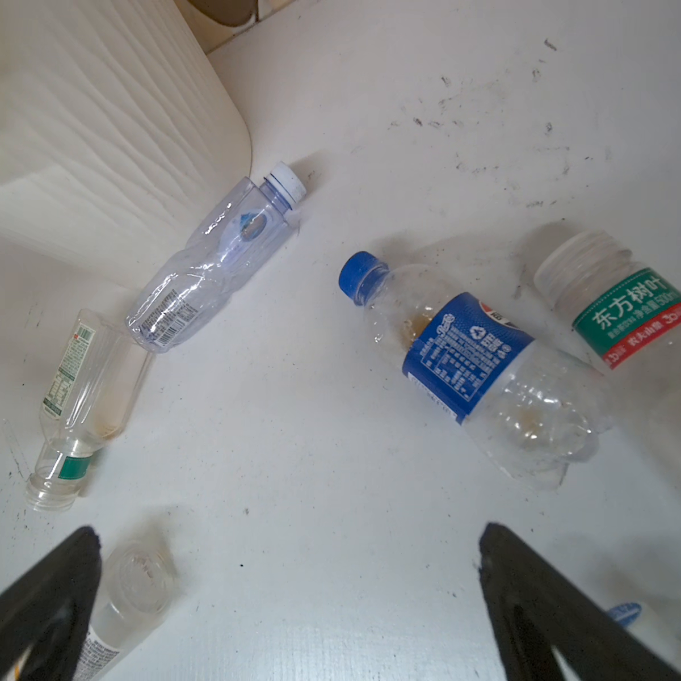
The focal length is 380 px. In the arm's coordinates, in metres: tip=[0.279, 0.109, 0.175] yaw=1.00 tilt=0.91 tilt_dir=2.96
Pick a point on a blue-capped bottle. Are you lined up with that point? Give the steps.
Blue-capped bottle: pixel (521, 393)
Where the gripper would land if it went straight down: (407, 514)
Gap right in the picture ≈ 0.067 m
Gap up in the picture ≈ 0.053 m
Picture right, in the arm's axes = (cos(yaw), sin(yaw)) = (cos(1.00), sin(1.00)) = (0.540, 0.841)
Picture up, in the arm's axes = (-sin(yaw), cos(yaw)) = (-0.841, 0.540)
Move = gap right × picture right + gap up × picture up = 0.067 × (0.540, 0.841) + 0.053 × (-0.841, 0.540) = (-0.008, 0.085) m
New position = tip + move = (0.279, 0.109) + (-0.008, 0.085) = (0.271, 0.194) m
Length of the move = √((-0.008)² + 0.085²) = 0.085 m
Lined up (within 0.02 m)? 0.085 ≥ 0.02, so no
